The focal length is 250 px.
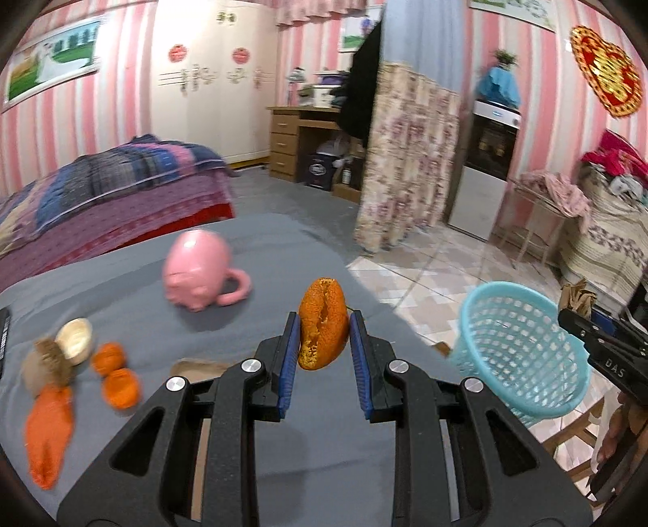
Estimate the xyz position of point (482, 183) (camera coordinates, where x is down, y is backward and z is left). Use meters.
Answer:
(-0.527, -1.465, -1.125)

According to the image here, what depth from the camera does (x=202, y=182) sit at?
3.518 feet

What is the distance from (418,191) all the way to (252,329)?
1.281m

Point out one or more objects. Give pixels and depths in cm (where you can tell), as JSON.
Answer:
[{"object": "grey cloth-covered worktop", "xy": [251, 260], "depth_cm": 34.8}, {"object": "glossy pink pig-shaped mug", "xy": [199, 269], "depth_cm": 24.3}, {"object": "limp orange wrapper", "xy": [49, 437]}]

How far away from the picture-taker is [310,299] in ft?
0.403

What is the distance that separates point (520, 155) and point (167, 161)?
2355 millimetres

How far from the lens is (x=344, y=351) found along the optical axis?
23.7 centimetres

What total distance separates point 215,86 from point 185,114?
0.449m

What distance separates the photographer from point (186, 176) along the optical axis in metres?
0.992

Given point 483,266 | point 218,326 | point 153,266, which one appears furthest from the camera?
point 483,266

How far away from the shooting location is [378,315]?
28.3cm

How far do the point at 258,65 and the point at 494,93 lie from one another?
2.481 m

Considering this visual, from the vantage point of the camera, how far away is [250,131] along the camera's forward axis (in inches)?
102.12

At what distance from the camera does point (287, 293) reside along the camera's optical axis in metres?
0.302

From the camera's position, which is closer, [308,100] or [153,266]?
[153,266]

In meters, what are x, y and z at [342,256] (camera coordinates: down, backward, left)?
(-0.007, -1.304, -0.095)

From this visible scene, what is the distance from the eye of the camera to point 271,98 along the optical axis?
2.577 metres

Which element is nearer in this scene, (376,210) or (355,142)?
(376,210)
